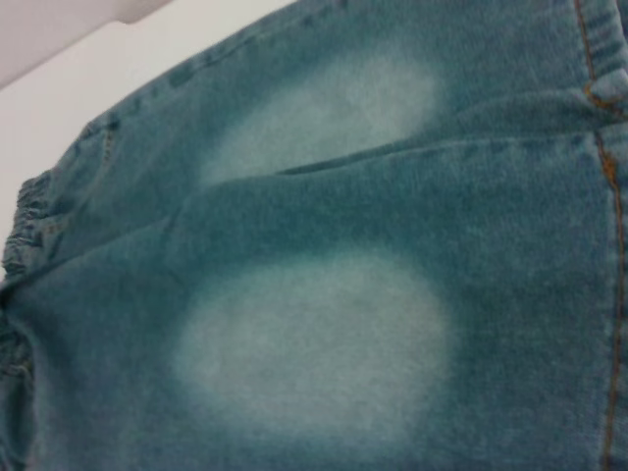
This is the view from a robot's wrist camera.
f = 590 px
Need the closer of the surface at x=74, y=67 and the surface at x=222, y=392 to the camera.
The surface at x=222, y=392
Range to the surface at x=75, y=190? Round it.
0.49 m
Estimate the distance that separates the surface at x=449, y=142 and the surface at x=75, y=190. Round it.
0.34 m
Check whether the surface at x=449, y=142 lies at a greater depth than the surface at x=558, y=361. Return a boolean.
True
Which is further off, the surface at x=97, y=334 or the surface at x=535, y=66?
The surface at x=97, y=334
